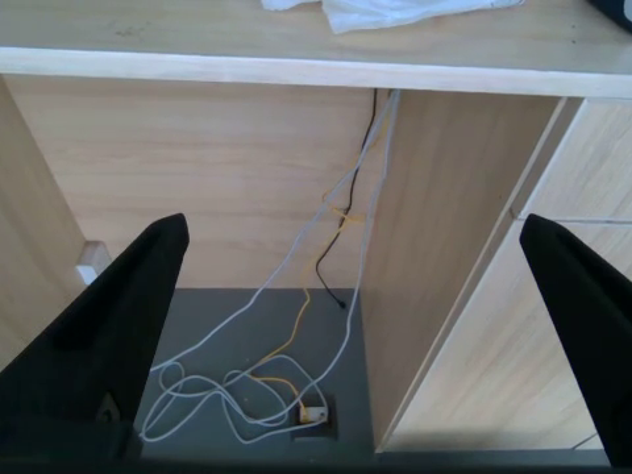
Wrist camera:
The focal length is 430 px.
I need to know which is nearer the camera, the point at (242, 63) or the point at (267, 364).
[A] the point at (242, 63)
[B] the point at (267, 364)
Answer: [A] the point at (242, 63)
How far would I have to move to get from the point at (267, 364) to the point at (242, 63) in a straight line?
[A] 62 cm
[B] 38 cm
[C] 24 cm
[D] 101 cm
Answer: [D] 101 cm
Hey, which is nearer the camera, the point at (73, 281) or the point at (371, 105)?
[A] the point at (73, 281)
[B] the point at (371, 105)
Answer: [B] the point at (371, 105)
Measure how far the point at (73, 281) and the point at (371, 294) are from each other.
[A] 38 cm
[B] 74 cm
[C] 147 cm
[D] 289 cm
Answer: [B] 74 cm
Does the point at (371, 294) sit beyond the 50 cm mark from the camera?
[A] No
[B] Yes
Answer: [B] Yes
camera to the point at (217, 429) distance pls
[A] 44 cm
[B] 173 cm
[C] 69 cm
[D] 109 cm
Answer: [D] 109 cm
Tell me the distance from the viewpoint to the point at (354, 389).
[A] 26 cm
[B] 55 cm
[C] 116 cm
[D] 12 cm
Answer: [C] 116 cm
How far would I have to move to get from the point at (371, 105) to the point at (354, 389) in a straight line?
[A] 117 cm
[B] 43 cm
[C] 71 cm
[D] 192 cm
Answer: [C] 71 cm
